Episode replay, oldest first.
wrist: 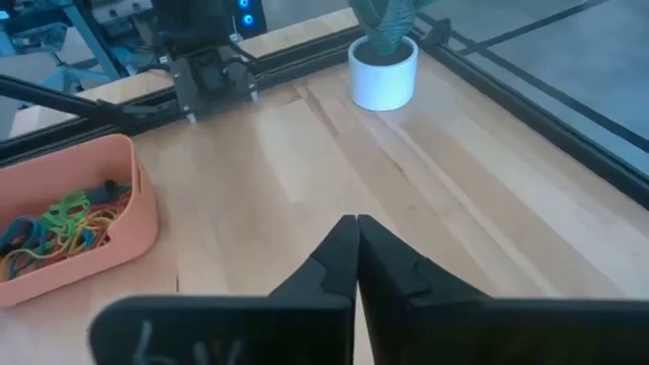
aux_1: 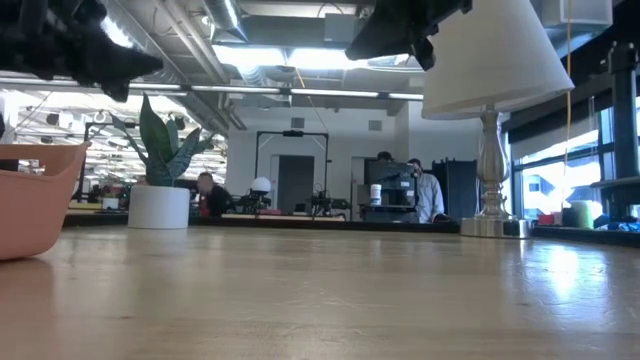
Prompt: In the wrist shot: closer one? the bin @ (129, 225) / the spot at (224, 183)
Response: The bin @ (129, 225).

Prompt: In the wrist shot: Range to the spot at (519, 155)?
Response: Roughly 41.4 cm.

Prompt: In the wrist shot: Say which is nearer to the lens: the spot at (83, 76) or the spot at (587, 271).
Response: The spot at (587, 271).

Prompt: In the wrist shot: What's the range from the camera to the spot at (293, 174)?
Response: Roughly 43.2 cm.

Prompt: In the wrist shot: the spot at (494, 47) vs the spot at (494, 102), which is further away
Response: The spot at (494, 47).

